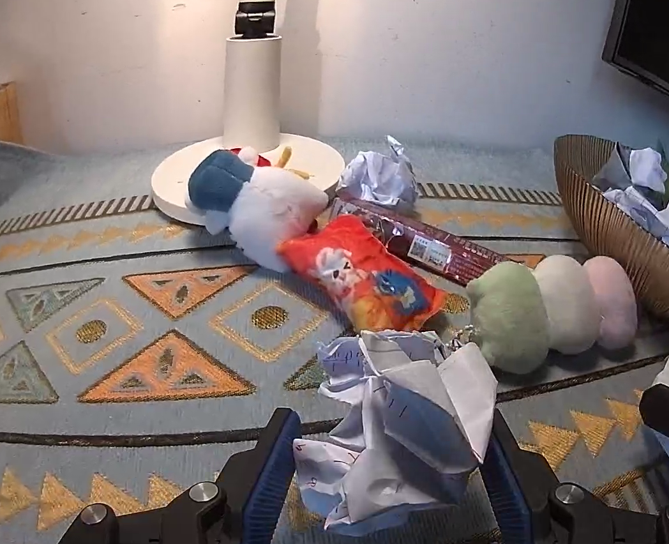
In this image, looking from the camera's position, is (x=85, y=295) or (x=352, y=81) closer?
(x=85, y=295)

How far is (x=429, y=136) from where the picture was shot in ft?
1.329

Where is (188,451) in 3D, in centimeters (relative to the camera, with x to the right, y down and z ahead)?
(-5.8, 6.7, 13.3)

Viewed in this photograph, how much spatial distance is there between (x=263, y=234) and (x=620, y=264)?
0.206 meters

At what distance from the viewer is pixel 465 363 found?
9.4 centimetres

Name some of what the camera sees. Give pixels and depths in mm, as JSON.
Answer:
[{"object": "scribbled paper wad", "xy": [399, 439], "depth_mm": 80}, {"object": "white plush", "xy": [262, 203], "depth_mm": 205}, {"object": "orange snack bag", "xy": [367, 276], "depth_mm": 181}]

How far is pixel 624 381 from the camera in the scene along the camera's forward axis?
166 mm

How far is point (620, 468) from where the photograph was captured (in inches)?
4.91

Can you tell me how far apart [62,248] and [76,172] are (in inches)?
5.79

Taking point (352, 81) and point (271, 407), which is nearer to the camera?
point (271, 407)

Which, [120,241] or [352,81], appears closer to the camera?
[120,241]

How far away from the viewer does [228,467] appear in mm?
83

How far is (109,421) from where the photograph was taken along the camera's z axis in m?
0.139

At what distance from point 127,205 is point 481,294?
10.36 inches

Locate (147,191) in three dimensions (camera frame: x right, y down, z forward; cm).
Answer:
(-15.6, -6.9, 29.6)

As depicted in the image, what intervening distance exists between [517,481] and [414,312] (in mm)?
115

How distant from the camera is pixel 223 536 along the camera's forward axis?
6.2cm

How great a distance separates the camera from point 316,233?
215mm
